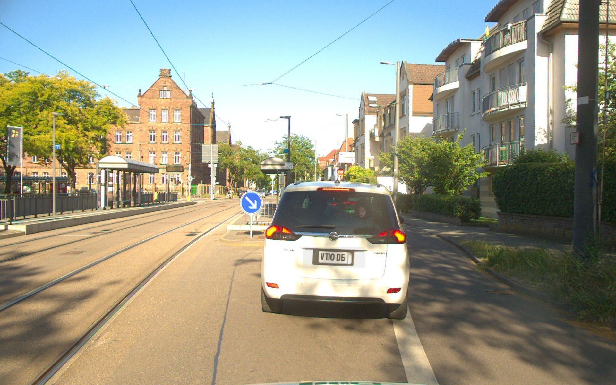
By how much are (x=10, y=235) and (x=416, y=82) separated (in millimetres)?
40516

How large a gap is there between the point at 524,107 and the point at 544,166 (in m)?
10.9

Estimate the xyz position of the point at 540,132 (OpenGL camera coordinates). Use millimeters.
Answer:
(10972, 2625, -24981)

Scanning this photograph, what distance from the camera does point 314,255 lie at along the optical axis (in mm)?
5875

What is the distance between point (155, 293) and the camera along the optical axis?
7755 millimetres

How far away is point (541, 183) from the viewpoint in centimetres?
1603

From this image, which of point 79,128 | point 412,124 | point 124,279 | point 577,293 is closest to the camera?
point 577,293

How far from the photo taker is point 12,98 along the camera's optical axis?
50485 mm

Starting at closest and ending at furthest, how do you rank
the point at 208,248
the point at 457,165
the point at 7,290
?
the point at 7,290 → the point at 208,248 → the point at 457,165

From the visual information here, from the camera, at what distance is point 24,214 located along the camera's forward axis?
833 inches

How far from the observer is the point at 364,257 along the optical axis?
579 cm

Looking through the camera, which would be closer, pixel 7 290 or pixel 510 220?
pixel 7 290

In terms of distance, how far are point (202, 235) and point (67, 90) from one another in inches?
1629

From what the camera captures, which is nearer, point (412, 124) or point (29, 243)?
point (29, 243)

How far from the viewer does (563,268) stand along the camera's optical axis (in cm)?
958

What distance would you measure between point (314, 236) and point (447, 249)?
9607 mm

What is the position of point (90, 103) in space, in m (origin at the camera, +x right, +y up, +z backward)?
(-24.31, 9.01, -56.69)

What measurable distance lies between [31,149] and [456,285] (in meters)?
49.5

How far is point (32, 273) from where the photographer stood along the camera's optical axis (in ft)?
30.8

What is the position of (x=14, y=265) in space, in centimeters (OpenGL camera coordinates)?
(-605, -147, -1051)

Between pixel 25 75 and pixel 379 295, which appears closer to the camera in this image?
pixel 379 295

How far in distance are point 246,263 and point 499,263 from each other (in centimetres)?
519

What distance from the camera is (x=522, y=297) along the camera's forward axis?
7.98 meters
